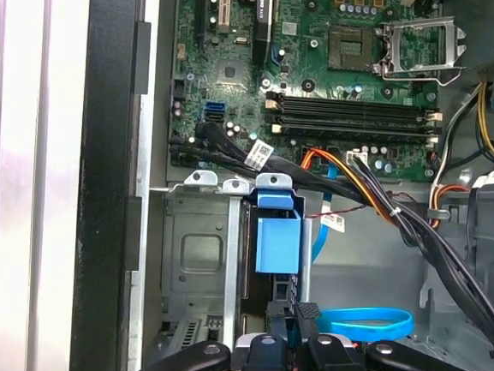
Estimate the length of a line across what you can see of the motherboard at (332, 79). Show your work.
Physical span ≈ 22.0 cm
Edges: (173, 79), (420, 79)
Apparent span = 420 − 173 = 247 px
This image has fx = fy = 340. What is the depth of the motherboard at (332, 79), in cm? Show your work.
Distance from the camera = focal length × physical span ÷ apparent span = 340 × 22.0 ÷ 247 = 30.3 cm
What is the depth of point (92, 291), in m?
0.138
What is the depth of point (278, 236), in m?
0.162
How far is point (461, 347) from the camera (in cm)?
27.7
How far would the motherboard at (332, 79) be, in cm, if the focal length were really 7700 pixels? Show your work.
Distance from the camera = focal length × physical span ÷ apparent span = 7700 × 22.0 ÷ 247 = 685.8 cm
